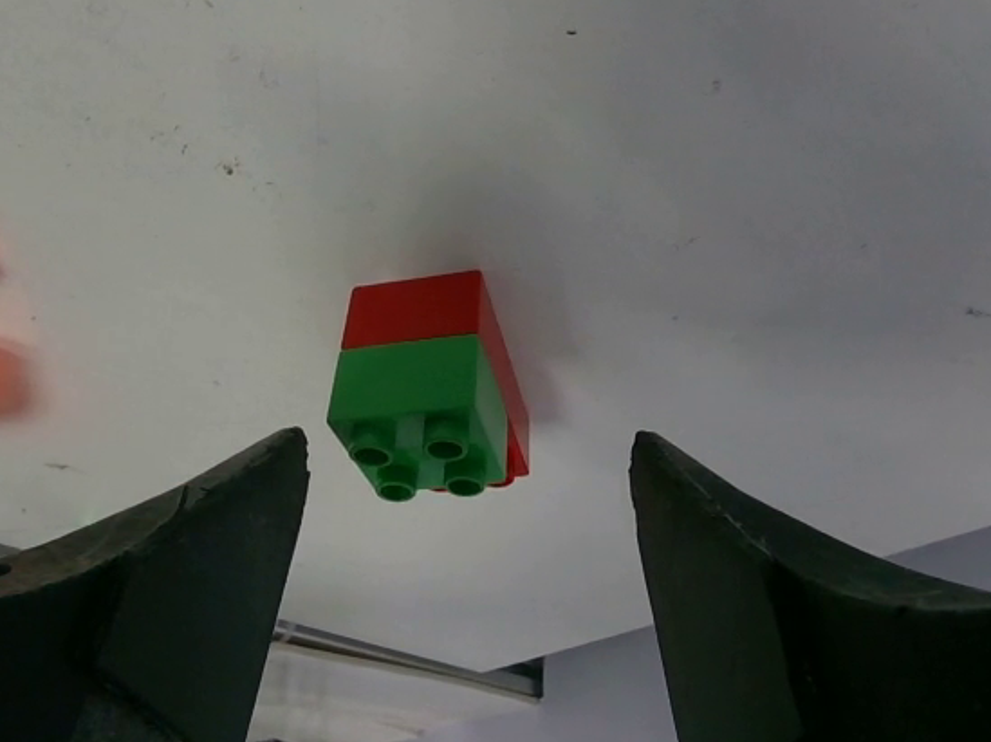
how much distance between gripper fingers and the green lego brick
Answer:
1.1 cm
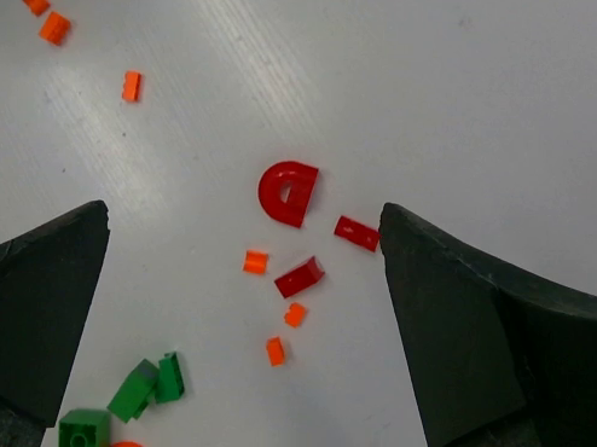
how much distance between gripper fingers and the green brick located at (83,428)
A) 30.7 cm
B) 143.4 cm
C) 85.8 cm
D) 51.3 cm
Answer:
A
